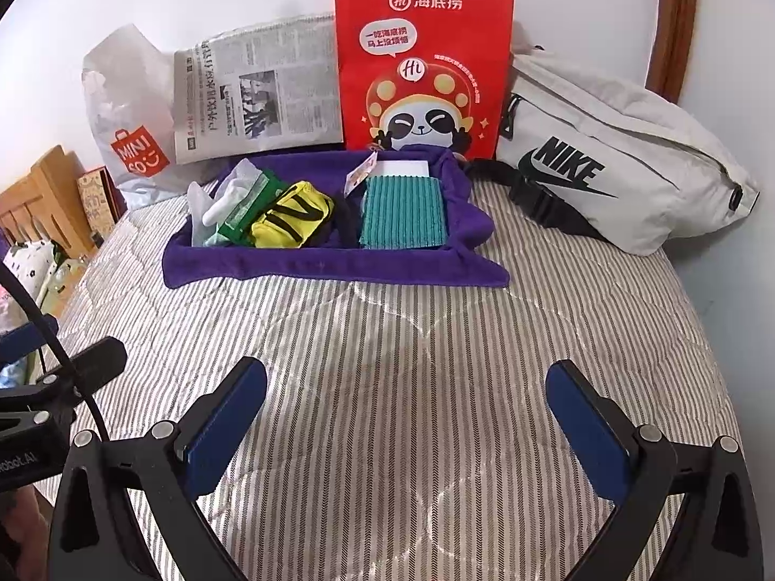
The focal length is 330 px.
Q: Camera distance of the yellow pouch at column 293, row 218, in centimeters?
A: 36.3
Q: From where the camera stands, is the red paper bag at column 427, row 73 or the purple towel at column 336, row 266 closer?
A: purple towel
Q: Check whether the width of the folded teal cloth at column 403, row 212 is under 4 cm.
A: No
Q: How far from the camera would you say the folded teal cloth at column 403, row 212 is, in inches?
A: 13.6
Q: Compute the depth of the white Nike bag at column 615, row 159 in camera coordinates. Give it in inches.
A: 12.7
